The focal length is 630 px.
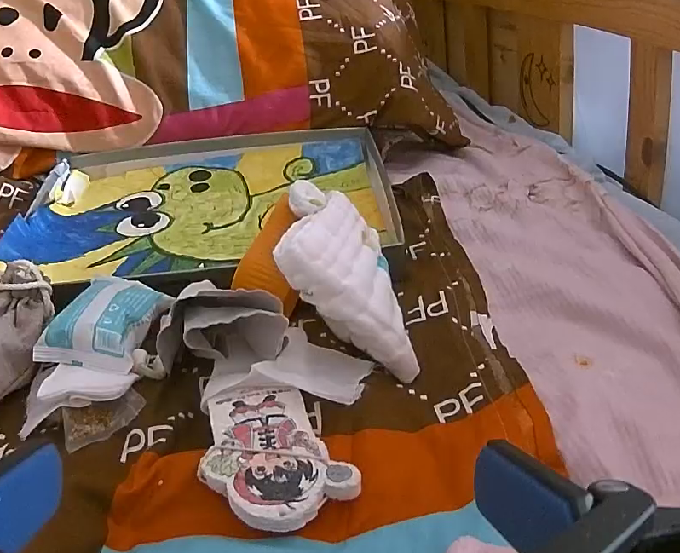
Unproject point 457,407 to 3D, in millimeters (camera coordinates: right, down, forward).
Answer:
(61, 67, 320)

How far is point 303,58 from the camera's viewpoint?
755 mm

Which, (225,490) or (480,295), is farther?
(480,295)

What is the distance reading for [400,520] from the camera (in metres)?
0.262

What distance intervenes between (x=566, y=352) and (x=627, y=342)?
0.136 feet

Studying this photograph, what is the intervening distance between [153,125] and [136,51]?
98 mm

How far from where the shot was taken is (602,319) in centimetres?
37.7

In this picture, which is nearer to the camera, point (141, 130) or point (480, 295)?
point (480, 295)

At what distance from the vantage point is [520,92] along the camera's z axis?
85.2 centimetres

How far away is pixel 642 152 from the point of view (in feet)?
1.982

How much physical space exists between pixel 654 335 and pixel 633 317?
0.081ft

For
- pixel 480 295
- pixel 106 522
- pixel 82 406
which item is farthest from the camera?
pixel 480 295

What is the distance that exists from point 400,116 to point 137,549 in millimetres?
616

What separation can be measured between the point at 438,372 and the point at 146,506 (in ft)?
0.562

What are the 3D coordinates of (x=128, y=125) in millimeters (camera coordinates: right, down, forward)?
(-256, -188, 734)

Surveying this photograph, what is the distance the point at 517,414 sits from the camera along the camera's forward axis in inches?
12.13

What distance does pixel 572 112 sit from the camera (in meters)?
0.732

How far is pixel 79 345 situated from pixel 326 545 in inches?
7.39

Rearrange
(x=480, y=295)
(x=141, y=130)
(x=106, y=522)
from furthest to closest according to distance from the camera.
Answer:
(x=141, y=130) > (x=480, y=295) > (x=106, y=522)

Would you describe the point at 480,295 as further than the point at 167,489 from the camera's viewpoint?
Yes

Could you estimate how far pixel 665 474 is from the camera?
259 mm

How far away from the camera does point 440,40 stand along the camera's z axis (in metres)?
1.100

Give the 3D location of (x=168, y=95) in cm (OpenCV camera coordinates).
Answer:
(-20.8, -22.6, 74.5)
